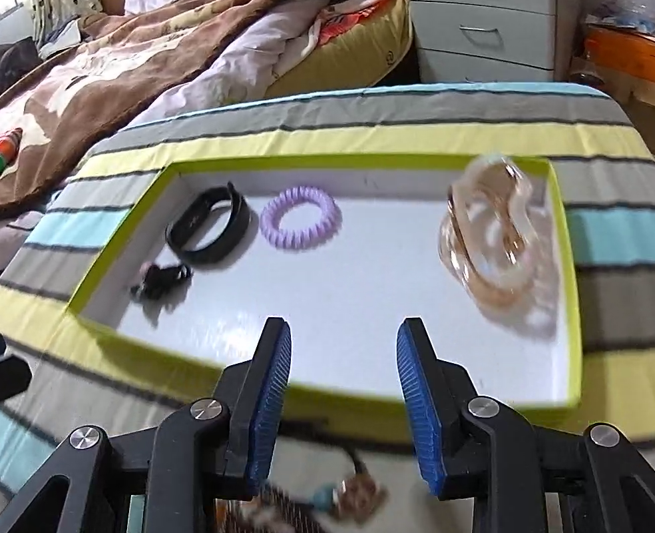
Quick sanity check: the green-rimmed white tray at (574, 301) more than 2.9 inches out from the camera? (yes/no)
Yes.
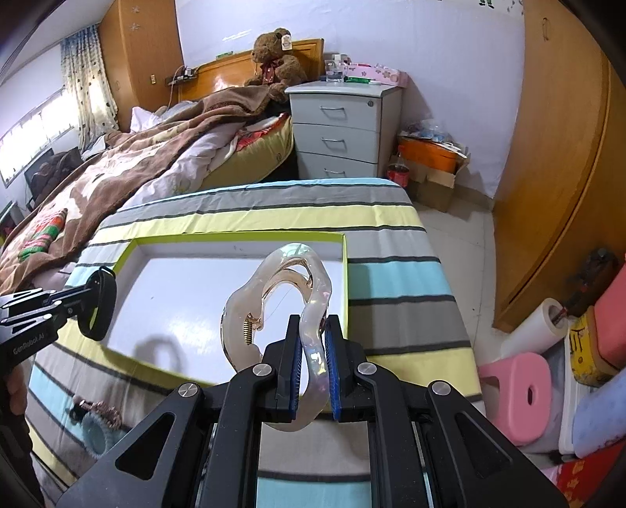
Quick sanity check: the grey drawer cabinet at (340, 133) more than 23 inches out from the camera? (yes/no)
Yes.
